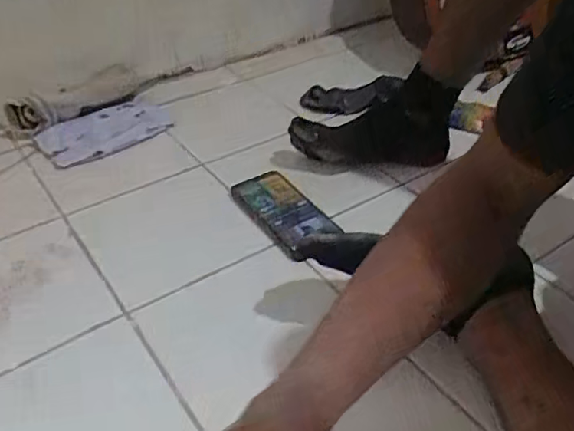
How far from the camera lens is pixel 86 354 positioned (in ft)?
1.799

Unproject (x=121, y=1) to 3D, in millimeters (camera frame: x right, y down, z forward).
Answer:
(-250, -324, 845)

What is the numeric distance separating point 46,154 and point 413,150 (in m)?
0.541

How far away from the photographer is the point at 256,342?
57.2 cm

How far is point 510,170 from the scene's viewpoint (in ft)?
1.244

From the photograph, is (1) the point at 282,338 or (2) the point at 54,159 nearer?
(1) the point at 282,338

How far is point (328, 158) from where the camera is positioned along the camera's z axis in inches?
31.13

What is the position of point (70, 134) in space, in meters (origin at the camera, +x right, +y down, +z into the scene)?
(-0.327, -0.122, 0.842)

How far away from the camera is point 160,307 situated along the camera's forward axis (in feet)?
1.954

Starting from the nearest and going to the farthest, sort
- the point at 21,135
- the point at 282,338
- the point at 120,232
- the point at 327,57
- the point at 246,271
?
1. the point at 282,338
2. the point at 246,271
3. the point at 120,232
4. the point at 21,135
5. the point at 327,57

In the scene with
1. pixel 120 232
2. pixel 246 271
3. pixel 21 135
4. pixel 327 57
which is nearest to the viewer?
pixel 246 271

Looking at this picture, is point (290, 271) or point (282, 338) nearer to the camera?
point (282, 338)

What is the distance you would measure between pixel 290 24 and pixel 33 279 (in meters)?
0.798

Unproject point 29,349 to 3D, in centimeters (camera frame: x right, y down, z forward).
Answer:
(-25.3, 13.1, 54.9)

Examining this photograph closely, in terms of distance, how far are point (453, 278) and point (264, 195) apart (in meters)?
0.383

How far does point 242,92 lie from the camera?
1.024 metres

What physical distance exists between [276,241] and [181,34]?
561mm

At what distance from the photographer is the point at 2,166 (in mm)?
804

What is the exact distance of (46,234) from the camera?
67.9 centimetres

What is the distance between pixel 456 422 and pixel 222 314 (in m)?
0.259

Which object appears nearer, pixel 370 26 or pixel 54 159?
pixel 54 159

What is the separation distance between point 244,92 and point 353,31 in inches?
14.78

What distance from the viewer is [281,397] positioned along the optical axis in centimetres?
34.1
